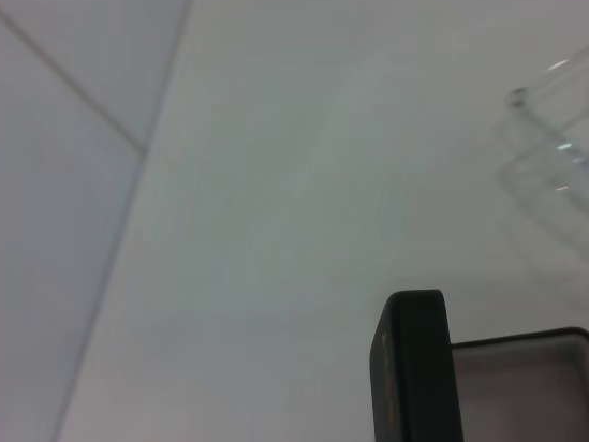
farther one between point 476,187 and point 368,34 = Point 368,34.
farther target (point 92,407, point 530,314) = Point 92,407.
point 99,359 depth (from camera) = 41.2 cm.
depth at point 14,158 = 39.1 cm.
depth reading for point 343,170 = 40.6 cm.
dist point 343,170 to point 92,407 = 21.0 cm.
3D dist point 530,314 to point 476,187 = 8.0 cm.
point 14,158 to point 368,34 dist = 25.2 cm.
